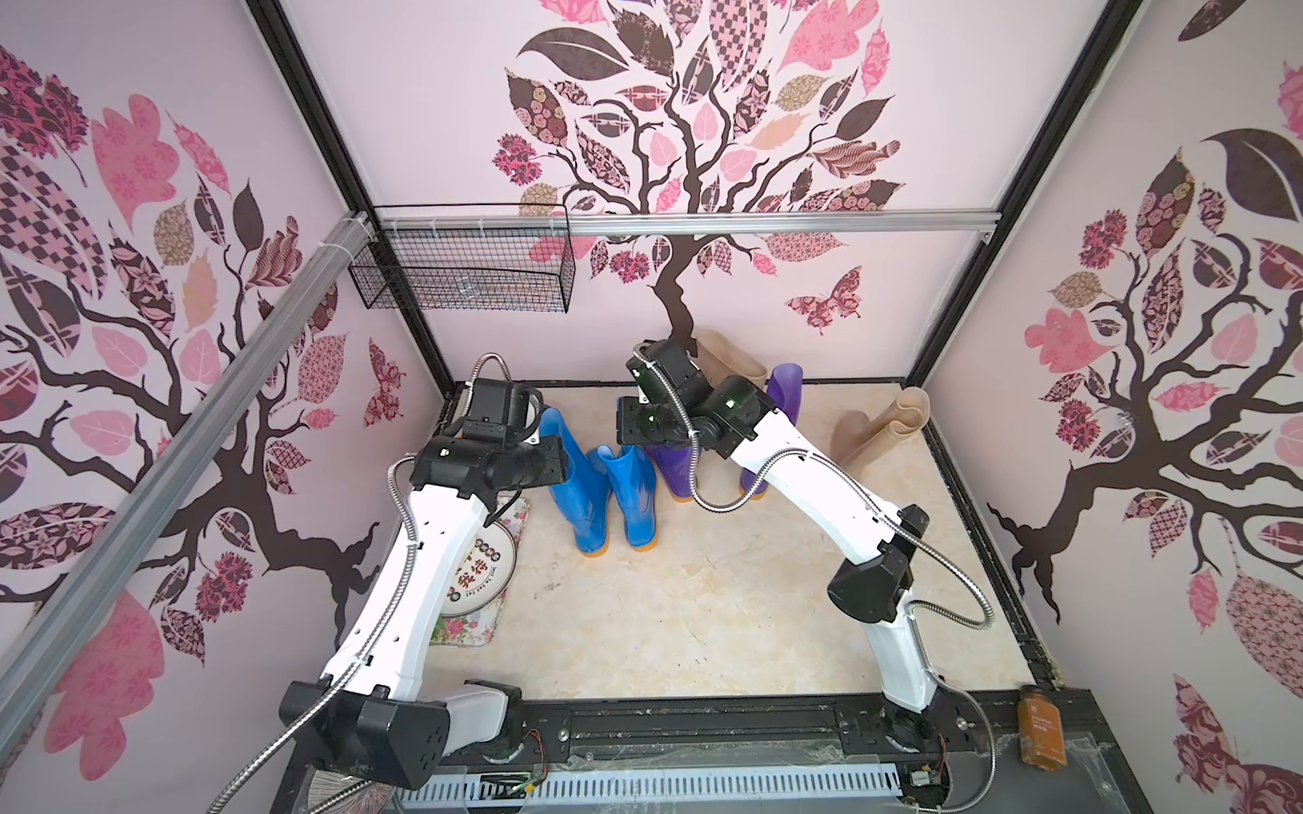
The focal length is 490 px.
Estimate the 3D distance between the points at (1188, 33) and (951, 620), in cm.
81.5
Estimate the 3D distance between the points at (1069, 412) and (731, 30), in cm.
80.8
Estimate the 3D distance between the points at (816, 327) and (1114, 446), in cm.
60.5
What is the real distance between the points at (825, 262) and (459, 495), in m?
0.891
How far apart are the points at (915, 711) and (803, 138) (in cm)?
89.0
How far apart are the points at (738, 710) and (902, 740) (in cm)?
23.8
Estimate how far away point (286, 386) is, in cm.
73.8
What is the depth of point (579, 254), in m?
1.006
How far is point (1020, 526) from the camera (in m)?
0.936
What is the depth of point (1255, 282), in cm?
55.9
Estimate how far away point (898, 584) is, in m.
0.477
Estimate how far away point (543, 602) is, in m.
0.883
